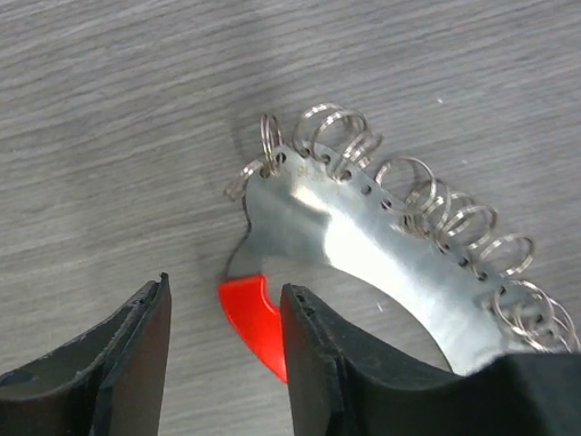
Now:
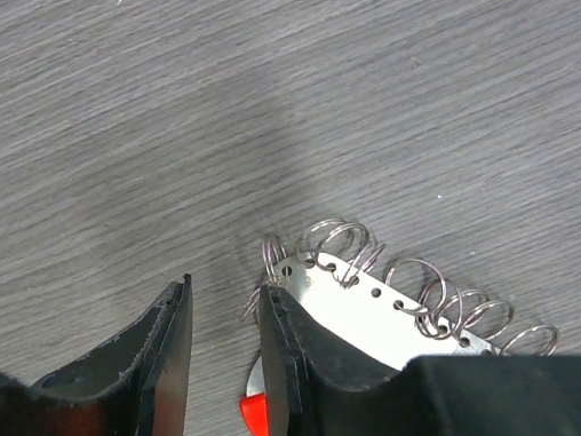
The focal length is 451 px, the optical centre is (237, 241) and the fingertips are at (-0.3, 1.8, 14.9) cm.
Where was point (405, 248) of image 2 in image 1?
[400, 150]
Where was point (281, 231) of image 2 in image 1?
[280, 114]
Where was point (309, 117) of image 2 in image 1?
[322, 2]
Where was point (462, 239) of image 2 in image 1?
[456, 147]
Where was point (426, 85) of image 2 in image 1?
out of view
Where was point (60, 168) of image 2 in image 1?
[57, 26]
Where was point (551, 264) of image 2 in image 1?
[537, 181]
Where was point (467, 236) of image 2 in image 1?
[461, 144]
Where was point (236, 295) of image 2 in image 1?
[228, 178]
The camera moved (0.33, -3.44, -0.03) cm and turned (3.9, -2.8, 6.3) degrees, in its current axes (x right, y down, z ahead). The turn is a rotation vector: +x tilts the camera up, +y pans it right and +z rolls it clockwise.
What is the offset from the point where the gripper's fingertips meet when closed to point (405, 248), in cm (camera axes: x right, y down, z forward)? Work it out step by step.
In image 1: (400, 150)
Lens distortion: small
Corrected for the turn = (400, 150) rotated by (-3.9, 2.8, -6.3) degrees = (414, 162)
Parallax in y = 162 - 248 = -86 px
Pixels from centre = 162 - 241 = -79 px
Depth = (focal length × move down - pixels from centre × move ahead) / parallax = (451 × (-3.44) - (-79) × (-0.03)) / (-86) = (-1551.44 - 2.37) / (-86) = -1553.81 / (-86) = 18.1 cm
Right of the camera = (x - centre x) × depth / focal length = (405 - 237) × 18.1 / 451 = 6.7 cm
Down from the camera = (y - centre y) × depth / focal length = (248 - 241) × 18.1 / 451 = 0.3 cm
Offset = (right, down, depth) - fingertips = (6.7, 0.3, 18.1) - (-0.3, 1.8, 14.9) = (7.0, -1.5, 3.2) cm
Would the fingertips close on that exact spot? no
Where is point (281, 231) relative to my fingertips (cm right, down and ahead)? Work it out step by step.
In image 1: (280, 114)
Lens distortion: small
Corrected for the turn = (280, 114) rotated by (-3.9, 2.8, -6.3) degrees = (289, 141)
Parallax in y = 141 - 231 = -90 px
Pixels from centre = 141 - 241 = -100 px
Depth = (focal length × move down - pixels from centre × move ahead) / parallax = (451 × (-3.44) - (-100) × (-0.03)) / (-90) = (-1551.44 - 3) / (-90) = -1554.44 / (-90) = 17.3 cm
Right of the camera = (x - centre x) × depth / focal length = (281 - 237) × 17.3 / 451 = 1.7 cm
Down from the camera = (y - centre y) × depth / focal length = (231 - 241) × 17.3 / 451 = -0.4 cm
Offset = (right, down, depth) - fingertips = (1.7, -0.4, 17.3) - (-0.3, 1.8, 14.9) = (2.0, -2.2, 2.4) cm
Would the fingertips close on that exact spot? no
